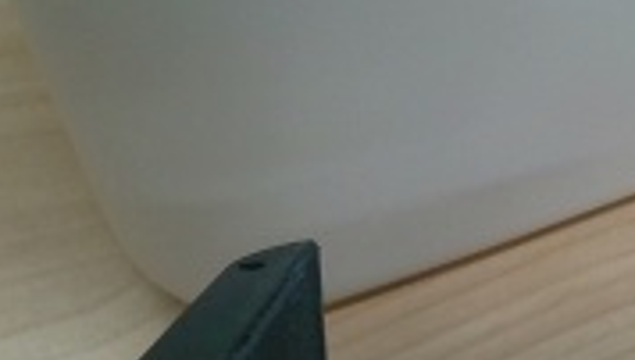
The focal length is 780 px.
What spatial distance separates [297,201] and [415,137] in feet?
0.085

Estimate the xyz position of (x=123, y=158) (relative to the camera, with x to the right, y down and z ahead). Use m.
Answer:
(-0.032, -0.003, 0.145)

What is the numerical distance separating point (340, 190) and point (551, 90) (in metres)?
0.048

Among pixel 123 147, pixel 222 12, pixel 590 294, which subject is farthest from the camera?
pixel 590 294

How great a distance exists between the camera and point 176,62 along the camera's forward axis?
12.6cm

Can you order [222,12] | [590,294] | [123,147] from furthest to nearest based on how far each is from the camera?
[590,294] > [123,147] > [222,12]

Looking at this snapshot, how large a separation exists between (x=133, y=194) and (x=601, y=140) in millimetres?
103

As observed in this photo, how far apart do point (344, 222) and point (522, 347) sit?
0.058 meters

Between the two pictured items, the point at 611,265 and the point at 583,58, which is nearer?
the point at 583,58

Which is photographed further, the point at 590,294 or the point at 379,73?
the point at 590,294

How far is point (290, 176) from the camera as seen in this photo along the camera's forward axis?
0.490 ft

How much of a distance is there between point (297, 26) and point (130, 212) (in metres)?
0.055

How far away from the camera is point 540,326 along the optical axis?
0.615 feet

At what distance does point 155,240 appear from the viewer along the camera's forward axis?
16.2 centimetres

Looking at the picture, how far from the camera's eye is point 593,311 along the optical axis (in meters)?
0.189

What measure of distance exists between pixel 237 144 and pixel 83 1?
0.034 m

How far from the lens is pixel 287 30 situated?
0.410 feet

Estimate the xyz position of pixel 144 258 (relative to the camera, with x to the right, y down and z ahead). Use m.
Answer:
(-0.035, 0.017, 0.172)

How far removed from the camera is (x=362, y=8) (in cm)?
12.6

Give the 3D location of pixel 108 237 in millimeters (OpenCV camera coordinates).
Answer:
(-50, 15, 207)

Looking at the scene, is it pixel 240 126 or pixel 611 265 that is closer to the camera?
pixel 240 126

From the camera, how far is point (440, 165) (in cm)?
16.2

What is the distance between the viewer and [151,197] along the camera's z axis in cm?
15.1
